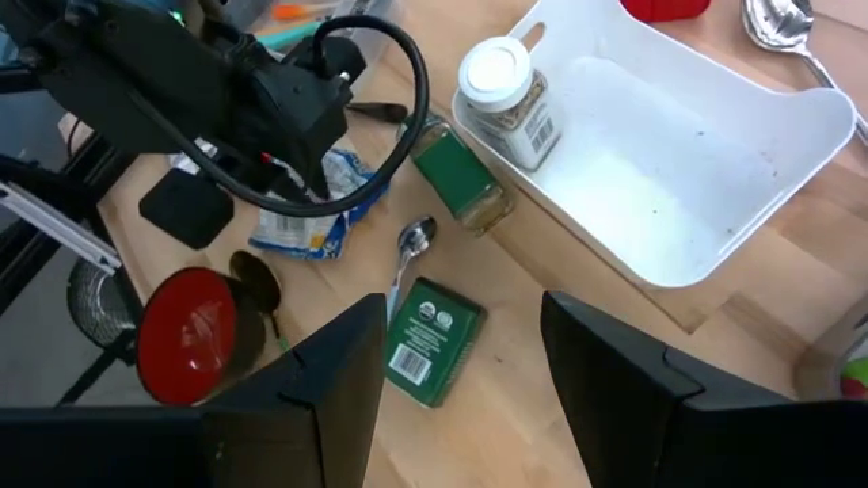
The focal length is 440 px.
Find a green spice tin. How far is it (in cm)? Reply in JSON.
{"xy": [431, 343], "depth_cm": 32.4}
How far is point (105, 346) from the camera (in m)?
1.127
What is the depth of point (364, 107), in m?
0.434
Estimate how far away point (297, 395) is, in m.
0.061
